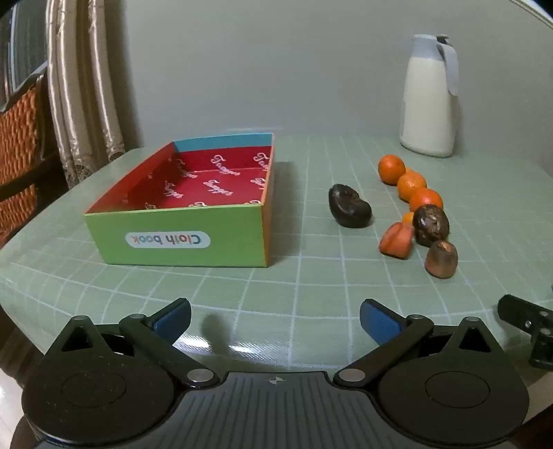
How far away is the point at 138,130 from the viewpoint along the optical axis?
68.4cm

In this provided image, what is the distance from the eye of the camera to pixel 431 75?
1.221ft

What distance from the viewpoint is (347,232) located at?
0.258 metres

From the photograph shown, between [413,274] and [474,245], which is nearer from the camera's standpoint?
[413,274]

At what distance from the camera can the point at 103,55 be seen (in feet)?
1.581

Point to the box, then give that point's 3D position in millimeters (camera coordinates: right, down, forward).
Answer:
[180,235], at (-76, -3, 197)

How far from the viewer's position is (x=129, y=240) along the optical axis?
0.202 meters

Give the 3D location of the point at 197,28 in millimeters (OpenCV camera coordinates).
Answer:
(-207, -557, 493)

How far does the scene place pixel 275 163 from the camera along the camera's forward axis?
1.432ft

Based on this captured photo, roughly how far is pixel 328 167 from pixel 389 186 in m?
0.109

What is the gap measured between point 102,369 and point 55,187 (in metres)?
0.901

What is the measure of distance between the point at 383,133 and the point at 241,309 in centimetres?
59.8

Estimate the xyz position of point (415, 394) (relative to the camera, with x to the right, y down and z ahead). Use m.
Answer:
(0.034, 0.038, 0.047)

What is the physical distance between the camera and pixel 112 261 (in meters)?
0.221

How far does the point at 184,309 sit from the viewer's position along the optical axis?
122 millimetres

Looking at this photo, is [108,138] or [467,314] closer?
[467,314]

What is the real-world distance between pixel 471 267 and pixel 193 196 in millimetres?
344

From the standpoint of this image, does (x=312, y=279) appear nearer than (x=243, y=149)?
Yes
